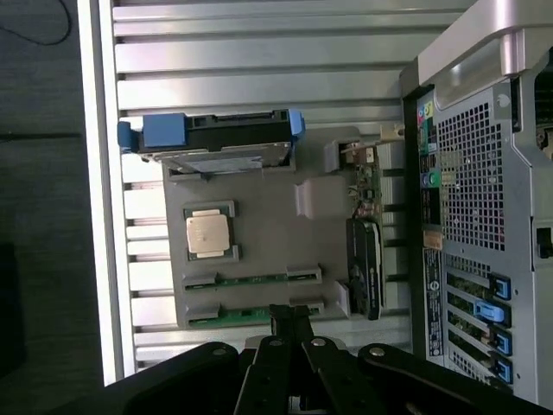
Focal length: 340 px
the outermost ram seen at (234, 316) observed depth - 36.0 cm.
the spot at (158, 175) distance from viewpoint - 37.4 cm.
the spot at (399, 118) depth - 38.1 cm.
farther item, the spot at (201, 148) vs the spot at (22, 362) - The spot at (22, 362).
